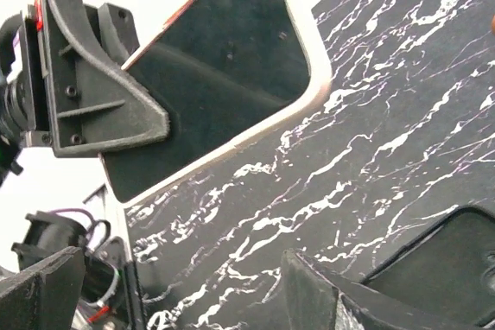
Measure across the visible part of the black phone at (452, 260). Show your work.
True size ≈ 7.9 cm
Opposite edges: (429, 228), (494, 318)
Apparent size = √((494 - 429)² + (318 - 228)²) = 111 px
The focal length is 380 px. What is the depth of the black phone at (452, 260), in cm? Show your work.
Distance from the camera = focal length × true size / apparent size = 380 × 7.9 / 111 = 27.0 cm
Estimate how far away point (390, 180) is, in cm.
35.4
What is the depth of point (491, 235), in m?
0.270
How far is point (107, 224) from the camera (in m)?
0.605
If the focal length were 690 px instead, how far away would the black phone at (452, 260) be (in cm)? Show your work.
Distance from the camera = focal length × true size / apparent size = 690 × 7.9 / 111 = 49.1 cm
